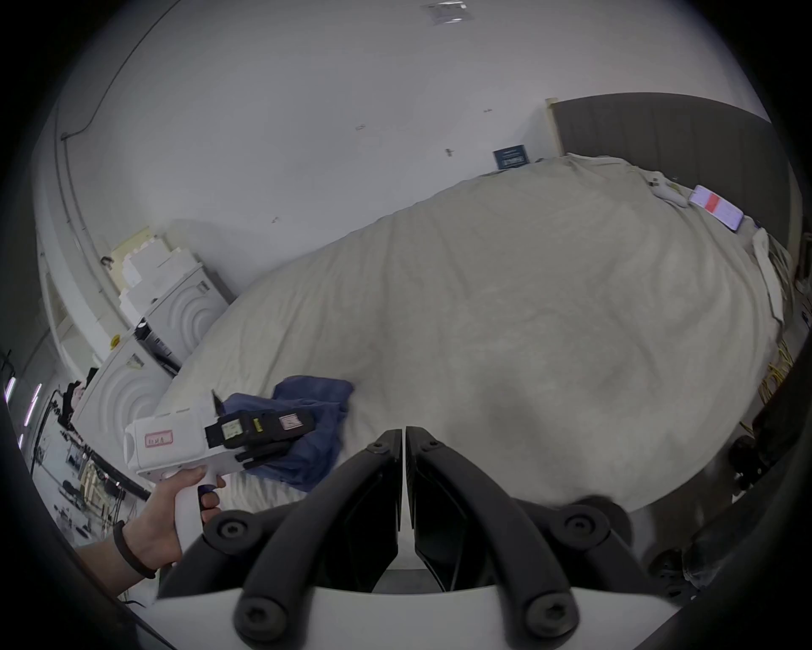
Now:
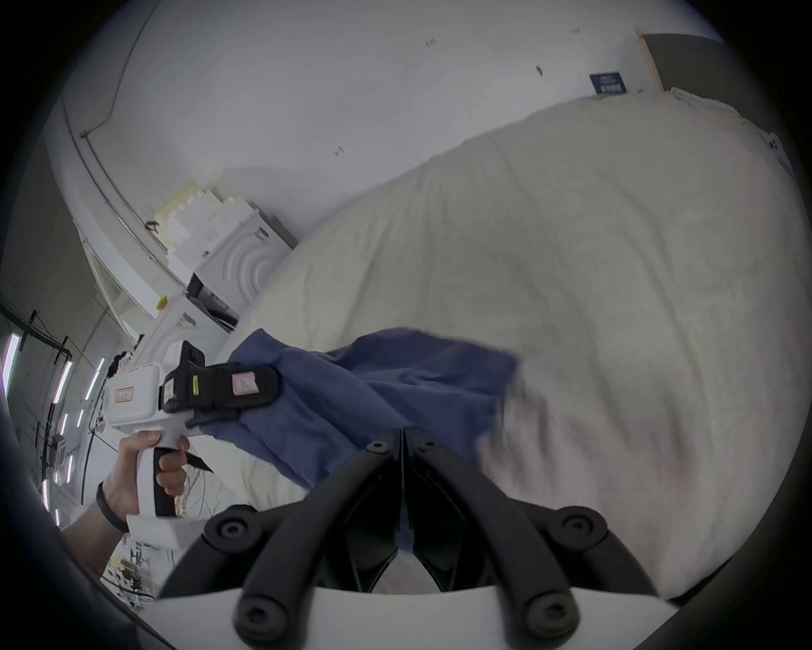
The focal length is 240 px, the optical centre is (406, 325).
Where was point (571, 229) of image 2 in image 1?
[398, 311]
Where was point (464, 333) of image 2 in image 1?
[327, 376]
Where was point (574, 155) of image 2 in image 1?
[434, 246]
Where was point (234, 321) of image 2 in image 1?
[176, 367]
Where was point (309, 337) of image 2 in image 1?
[243, 383]
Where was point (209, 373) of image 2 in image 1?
moved
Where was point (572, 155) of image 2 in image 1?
[433, 245]
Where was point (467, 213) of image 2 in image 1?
[349, 297]
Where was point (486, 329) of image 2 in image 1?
[337, 373]
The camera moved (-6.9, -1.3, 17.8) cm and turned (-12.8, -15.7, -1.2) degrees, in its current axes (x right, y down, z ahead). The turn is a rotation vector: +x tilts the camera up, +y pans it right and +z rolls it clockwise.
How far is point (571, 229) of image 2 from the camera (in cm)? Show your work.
In image 1: (398, 311)
Lens distortion: too large to triangulate
Depth ≈ 19.1 cm
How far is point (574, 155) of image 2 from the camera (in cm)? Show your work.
In image 1: (434, 246)
Lens distortion: too large to triangulate
Depth ≈ 26.1 cm
